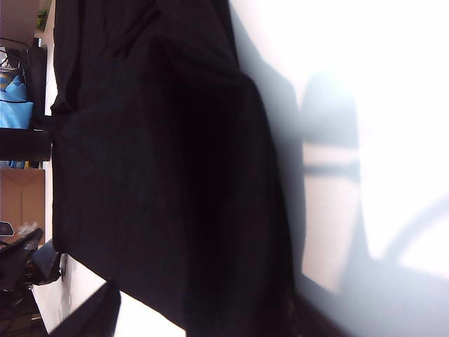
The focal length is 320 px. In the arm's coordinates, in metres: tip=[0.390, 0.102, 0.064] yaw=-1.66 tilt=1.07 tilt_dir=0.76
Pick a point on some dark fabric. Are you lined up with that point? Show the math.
Dark fabric: at (133, 105)
Going straight down, the gripper lands at: (268, 278)
Gap right in the picture: about -0.139 m
Gap up in the picture: about 0.089 m
Picture right, in the arm's axes = (cos(yaw), sin(yaw)) = (cos(-1.66), sin(-1.66)) = (-0.089, -0.996)
Picture up, in the arm's axes = (-sin(yaw), cos(yaw)) = (0.996, -0.089)
Move = gap right * picture right + gap up * picture up = -0.139 * (-0.089, -0.996) + 0.089 * (0.996, -0.089) = (0.101, 0.131) m
New position = tip + move = (0.390, 0.102) + (0.101, 0.131) = (0.491, 0.233) m
Length of the move = sqrt(0.101^2 + 0.131^2) = 0.165 m
Lined up (within 0.02 m)? 0.165 >= 0.02, so no
